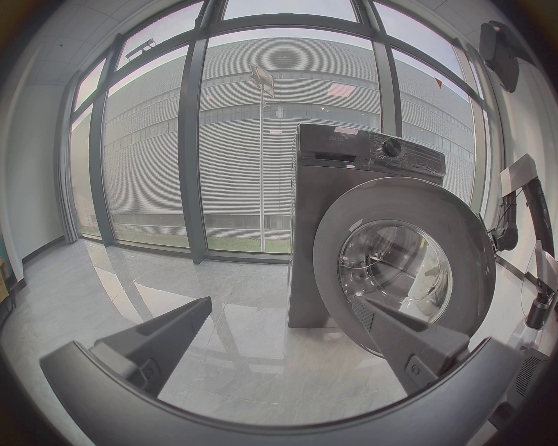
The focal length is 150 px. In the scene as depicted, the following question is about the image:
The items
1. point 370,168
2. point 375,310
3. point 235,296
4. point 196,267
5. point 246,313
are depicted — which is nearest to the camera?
point 375,310

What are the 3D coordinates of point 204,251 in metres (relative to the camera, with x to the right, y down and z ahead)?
(-0.639, 0.251, 1.214)

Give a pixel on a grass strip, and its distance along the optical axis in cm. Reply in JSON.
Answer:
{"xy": [245, 244], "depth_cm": 123.0}

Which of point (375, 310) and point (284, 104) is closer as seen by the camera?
point (375, 310)

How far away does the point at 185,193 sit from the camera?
3.146 feet

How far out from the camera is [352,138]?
0.368 meters

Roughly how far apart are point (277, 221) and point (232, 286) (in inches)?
22.13

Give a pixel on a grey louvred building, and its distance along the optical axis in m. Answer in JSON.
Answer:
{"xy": [325, 110], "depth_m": 0.880}

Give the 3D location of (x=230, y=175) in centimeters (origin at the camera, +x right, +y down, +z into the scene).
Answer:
(-35.6, -34.9, 106.0)

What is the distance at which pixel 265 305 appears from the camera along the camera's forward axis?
0.777m

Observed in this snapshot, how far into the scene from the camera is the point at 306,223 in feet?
1.497

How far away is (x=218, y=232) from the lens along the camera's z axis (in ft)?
3.963

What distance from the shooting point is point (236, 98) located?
34.49 inches

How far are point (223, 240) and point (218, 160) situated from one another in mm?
644

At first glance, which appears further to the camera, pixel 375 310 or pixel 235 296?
pixel 235 296

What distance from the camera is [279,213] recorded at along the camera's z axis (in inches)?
44.65

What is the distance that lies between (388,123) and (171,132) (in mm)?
1651

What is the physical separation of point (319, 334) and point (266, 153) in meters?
1.117

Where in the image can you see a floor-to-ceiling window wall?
(145, 175)

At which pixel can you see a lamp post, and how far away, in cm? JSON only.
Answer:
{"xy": [260, 163], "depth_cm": 102.3}

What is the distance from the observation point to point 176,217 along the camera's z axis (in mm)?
1169
